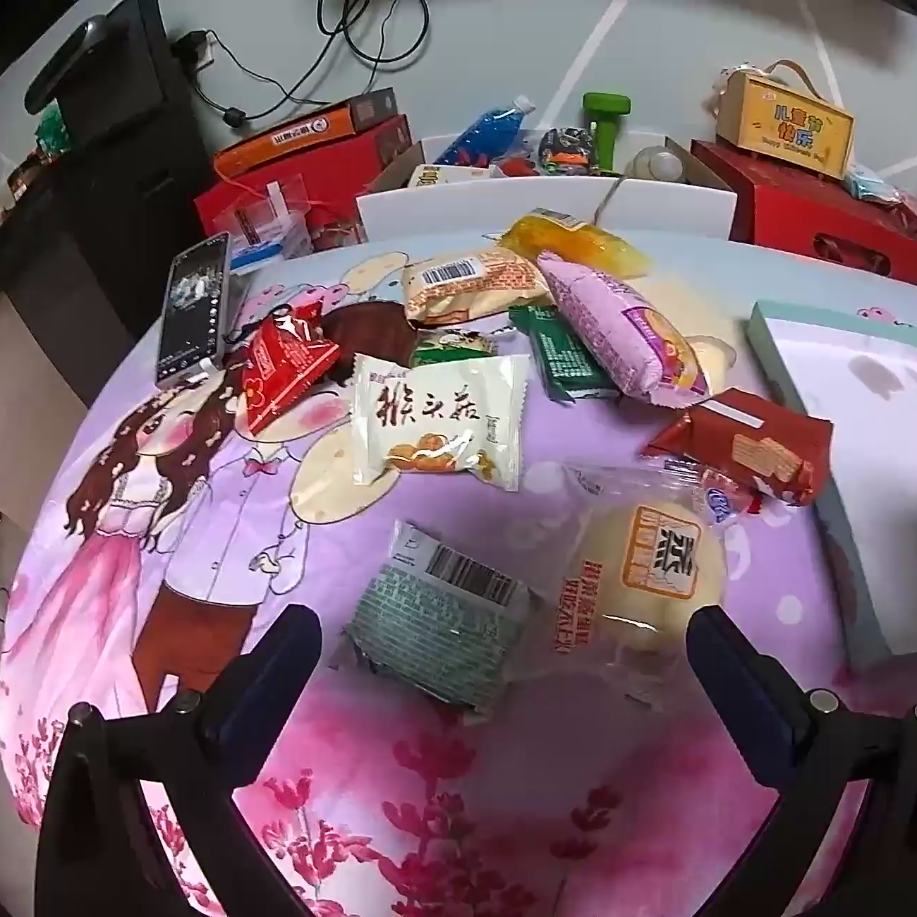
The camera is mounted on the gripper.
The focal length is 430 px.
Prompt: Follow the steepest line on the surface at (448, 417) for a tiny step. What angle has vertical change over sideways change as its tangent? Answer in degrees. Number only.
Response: 24

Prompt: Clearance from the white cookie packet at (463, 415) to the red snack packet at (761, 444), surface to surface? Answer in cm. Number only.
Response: 5.7

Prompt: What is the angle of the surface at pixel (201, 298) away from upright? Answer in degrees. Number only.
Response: 69

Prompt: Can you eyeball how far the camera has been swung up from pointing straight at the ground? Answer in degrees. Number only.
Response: 38

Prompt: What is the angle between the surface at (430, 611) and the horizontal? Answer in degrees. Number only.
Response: 3

